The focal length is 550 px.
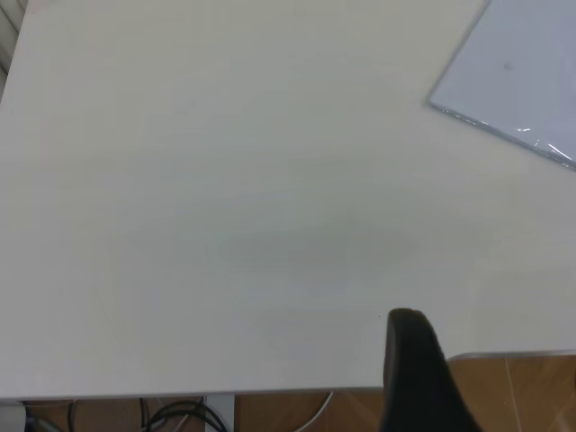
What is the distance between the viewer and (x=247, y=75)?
584 mm

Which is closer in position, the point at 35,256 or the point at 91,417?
the point at 35,256

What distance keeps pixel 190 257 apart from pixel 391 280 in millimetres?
176

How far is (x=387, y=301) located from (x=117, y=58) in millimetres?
387

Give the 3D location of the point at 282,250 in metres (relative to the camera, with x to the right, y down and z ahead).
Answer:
(-0.011, 0.025, 0.488)

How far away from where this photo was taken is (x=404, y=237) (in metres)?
0.490

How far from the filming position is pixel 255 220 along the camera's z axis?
1.651 ft

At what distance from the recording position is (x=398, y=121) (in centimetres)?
55.1

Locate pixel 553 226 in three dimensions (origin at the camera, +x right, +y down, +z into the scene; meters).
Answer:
(0.228, 0.003, 0.491)

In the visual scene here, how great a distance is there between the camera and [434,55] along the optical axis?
58.7cm

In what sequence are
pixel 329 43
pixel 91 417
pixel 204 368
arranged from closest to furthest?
pixel 204 368, pixel 329 43, pixel 91 417

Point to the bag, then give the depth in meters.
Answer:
(522, 73), 0.565 meters

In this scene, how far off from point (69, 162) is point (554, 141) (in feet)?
1.531

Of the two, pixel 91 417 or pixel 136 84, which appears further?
pixel 91 417

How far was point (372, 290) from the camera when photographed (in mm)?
468

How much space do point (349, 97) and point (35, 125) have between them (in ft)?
1.050

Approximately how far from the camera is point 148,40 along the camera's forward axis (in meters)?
0.609

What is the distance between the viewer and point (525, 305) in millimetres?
459
